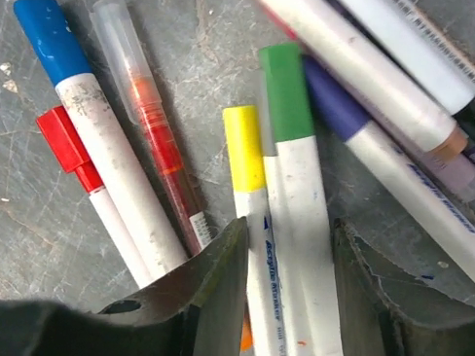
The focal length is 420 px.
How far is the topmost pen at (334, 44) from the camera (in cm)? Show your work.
Actual span ≈ 1.4 cm
Endpoints: (321, 59), (352, 25)
Apparent span = √((352 − 321)² + (59 − 25)²) = 46 px
Depth = focal length × actual span ÷ apparent span = 420 × 1.4 ÷ 46 = 12.8 cm
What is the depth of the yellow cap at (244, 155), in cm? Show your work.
Actual span ≈ 2.9 cm
Endpoints: (238, 107), (250, 191)
Apparent span = √((250 − 238)² + (191 − 107)²) = 85 px
Depth = focal length × actual span ÷ apparent span = 420 × 2.9 ÷ 85 = 14.3 cm
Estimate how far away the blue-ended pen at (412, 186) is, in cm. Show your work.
Actual span ≈ 1.2 cm
Endpoints: (398, 200), (425, 175)
Apparent span = √((425 − 398)² + (200 − 175)²) = 37 px
Depth = focal length × actual span ÷ apparent span = 420 × 1.2 ÷ 37 = 13.6 cm
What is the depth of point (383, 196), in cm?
15.4
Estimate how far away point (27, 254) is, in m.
0.185
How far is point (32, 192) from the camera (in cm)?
17.8
